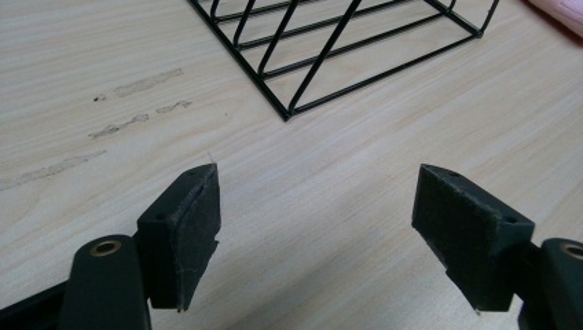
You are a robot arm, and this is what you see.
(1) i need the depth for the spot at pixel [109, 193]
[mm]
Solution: 135 millimetres
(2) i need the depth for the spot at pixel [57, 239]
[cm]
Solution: 12.2 centimetres
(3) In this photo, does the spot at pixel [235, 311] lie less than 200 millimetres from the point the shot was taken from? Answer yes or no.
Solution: Yes
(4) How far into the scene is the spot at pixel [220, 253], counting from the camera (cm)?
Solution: 12.7 centimetres
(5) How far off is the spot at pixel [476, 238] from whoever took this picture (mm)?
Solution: 68 millimetres
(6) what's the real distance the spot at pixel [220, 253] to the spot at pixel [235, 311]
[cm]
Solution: 2.4 centimetres
